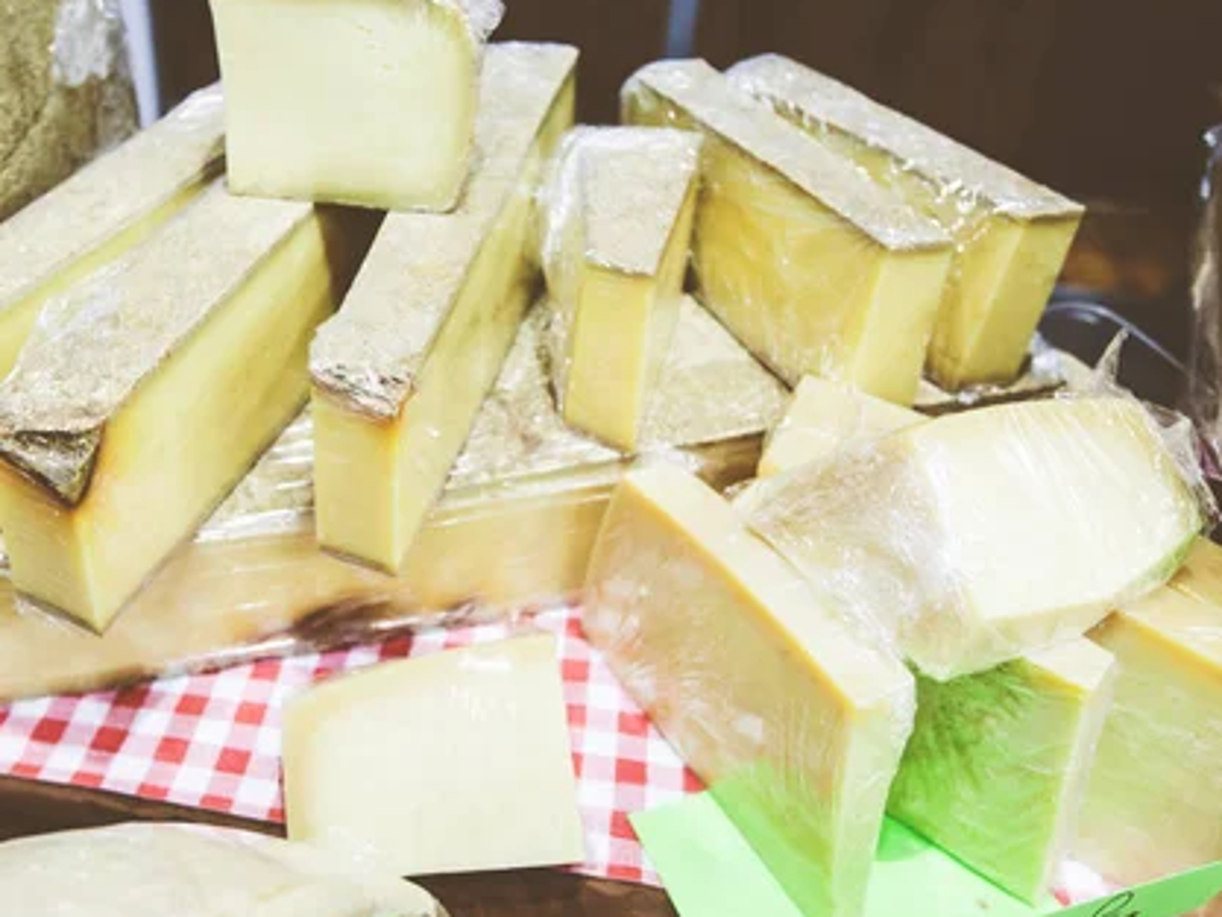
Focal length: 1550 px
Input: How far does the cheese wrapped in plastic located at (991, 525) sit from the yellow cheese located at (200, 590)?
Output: 0.286 meters
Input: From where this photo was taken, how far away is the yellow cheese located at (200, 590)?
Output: 0.588 meters
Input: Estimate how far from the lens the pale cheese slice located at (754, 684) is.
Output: 0.525 meters
